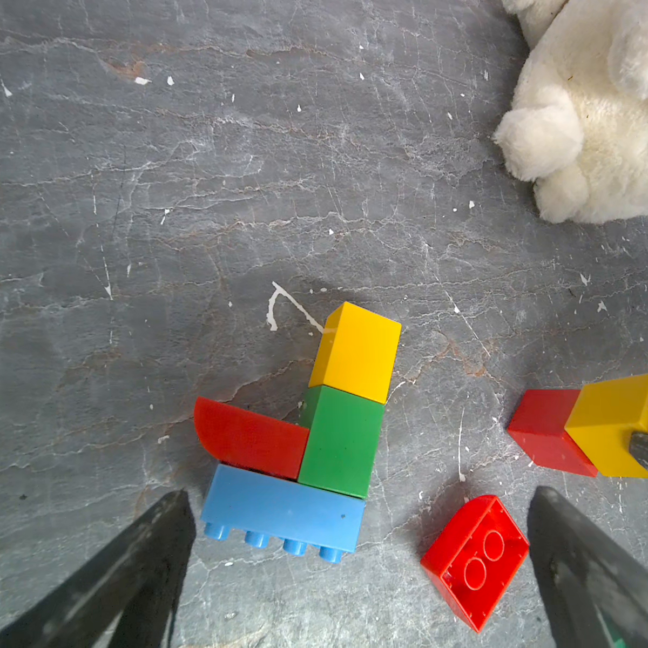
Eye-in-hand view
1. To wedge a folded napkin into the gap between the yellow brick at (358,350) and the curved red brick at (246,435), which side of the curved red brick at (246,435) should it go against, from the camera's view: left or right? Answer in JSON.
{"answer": "right"}
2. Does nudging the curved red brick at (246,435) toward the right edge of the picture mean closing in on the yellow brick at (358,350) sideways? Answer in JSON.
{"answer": "yes"}
